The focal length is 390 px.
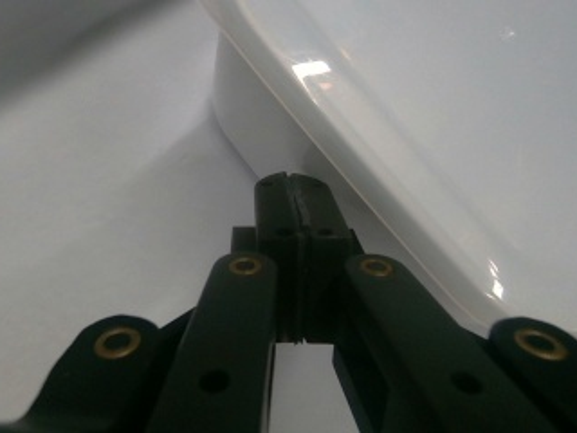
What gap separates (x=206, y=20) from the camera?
0.149m

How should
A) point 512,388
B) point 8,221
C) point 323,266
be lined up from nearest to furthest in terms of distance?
point 512,388, point 323,266, point 8,221

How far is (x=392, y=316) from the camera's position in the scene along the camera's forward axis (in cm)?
6.5

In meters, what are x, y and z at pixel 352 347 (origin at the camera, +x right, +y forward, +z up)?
(0.012, 0.076, -0.025)

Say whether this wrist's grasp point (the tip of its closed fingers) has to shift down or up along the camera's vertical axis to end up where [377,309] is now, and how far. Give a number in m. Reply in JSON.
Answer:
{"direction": "down", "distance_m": 0.020}

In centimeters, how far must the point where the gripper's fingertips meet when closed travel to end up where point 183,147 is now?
4.8

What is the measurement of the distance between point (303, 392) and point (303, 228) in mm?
64

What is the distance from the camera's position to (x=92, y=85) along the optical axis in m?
0.131

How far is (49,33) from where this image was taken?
0.428ft

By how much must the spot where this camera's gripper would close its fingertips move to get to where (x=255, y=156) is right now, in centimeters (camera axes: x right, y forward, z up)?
(-0.8, 2.0, 1.5)

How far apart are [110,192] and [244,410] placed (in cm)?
9.8

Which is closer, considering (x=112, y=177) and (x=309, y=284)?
(x=309, y=284)

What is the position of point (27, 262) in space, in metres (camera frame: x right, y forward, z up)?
(-0.078, 0.112, -0.014)

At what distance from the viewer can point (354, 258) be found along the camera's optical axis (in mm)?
82

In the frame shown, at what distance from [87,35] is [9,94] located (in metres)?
0.034

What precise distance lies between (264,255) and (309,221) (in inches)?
0.55

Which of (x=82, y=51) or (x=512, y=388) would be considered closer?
(x=512, y=388)

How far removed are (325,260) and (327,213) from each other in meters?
0.015

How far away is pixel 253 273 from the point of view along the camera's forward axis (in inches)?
2.99

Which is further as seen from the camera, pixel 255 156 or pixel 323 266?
pixel 255 156

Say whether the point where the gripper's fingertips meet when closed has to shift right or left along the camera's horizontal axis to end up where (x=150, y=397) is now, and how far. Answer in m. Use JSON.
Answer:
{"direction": "left", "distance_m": 0.018}

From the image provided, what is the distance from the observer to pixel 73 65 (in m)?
0.130

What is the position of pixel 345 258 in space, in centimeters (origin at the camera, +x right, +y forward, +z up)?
(1.2, 8.5, -0.9)

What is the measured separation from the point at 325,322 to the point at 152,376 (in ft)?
0.137

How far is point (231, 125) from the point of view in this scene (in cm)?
13.5

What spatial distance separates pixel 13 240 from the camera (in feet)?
0.369

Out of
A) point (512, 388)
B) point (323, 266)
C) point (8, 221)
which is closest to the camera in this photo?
point (512, 388)
